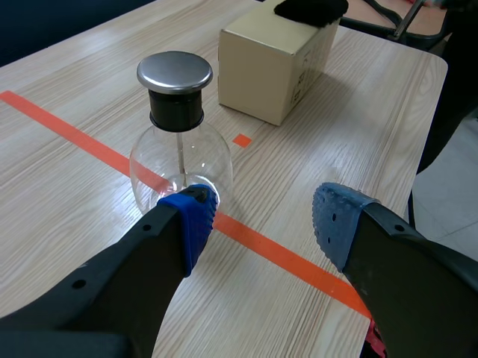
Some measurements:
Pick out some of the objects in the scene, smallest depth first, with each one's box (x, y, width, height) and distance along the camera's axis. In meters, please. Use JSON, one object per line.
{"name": "glass jar", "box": [130, 51, 102, 163], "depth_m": 0.226}
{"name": "beige cardboard box", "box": [218, 0, 120, 125], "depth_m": 0.341}

